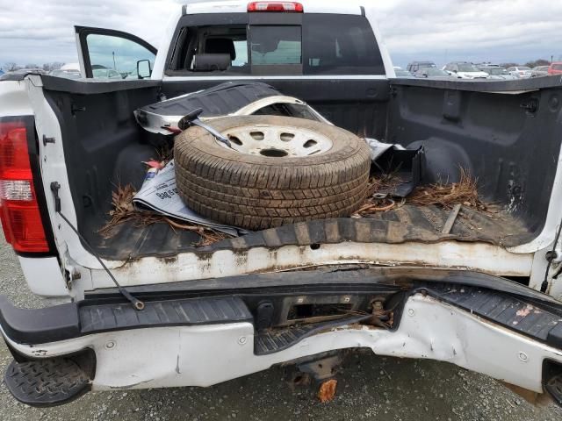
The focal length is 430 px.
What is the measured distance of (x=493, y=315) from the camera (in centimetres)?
149

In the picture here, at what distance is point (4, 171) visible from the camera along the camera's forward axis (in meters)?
1.42

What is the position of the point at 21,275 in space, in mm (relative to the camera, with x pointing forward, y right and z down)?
(3809, -2298, 579)

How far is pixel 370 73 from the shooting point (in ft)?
12.4

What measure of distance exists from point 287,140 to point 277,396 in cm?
141

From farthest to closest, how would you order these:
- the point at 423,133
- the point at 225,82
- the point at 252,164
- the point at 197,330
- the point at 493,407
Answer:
1. the point at 225,82
2. the point at 423,133
3. the point at 493,407
4. the point at 252,164
5. the point at 197,330

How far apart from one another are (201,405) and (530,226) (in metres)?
1.81

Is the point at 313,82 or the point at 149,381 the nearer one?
the point at 149,381

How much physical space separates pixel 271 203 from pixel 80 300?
2.63ft

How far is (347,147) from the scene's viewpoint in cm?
207

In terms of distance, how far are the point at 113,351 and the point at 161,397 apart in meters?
1.07

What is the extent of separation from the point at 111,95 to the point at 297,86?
1709mm

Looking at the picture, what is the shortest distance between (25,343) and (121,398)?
113 centimetres

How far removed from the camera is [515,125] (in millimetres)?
1985

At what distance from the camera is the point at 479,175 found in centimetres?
226

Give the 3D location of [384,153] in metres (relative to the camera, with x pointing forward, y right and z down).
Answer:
(2.64, 0.63, -0.35)

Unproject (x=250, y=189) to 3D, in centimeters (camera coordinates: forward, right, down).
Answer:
(173, -12, -9)

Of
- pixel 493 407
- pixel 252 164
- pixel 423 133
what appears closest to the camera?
pixel 252 164

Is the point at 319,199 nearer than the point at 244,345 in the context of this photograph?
No

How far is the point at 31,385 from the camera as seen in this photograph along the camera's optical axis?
1.45 m

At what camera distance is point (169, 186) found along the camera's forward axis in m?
2.20

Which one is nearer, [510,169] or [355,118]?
[510,169]

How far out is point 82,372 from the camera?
4.75 feet
